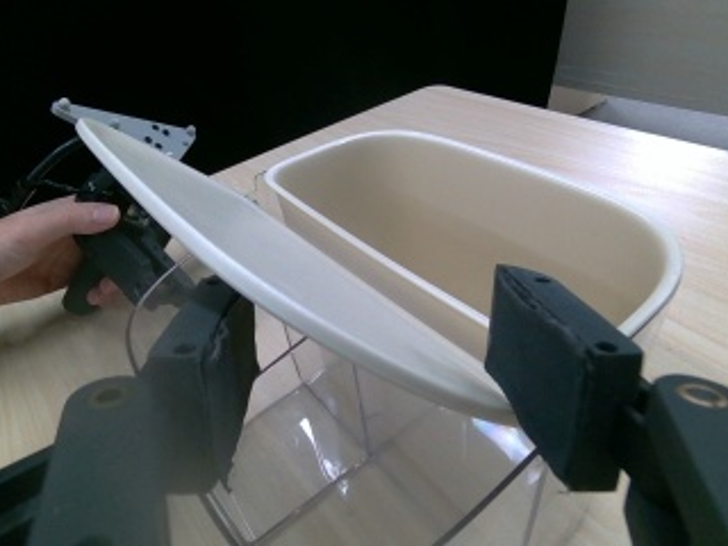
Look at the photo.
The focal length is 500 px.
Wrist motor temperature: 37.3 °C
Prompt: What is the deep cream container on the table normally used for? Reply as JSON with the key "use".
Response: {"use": "holding or storing things"}

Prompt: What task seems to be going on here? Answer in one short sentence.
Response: A cream lid or shallow tray is being handled next to an open container.

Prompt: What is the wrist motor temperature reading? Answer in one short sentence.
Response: The wrist motor temperature is 37.3 °C.

Prompt: Estimate the distance between the camera and the bin at pixel <578, 233>.
Response: 18.3 cm

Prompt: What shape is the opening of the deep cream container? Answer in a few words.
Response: A rectangle with rounded corners

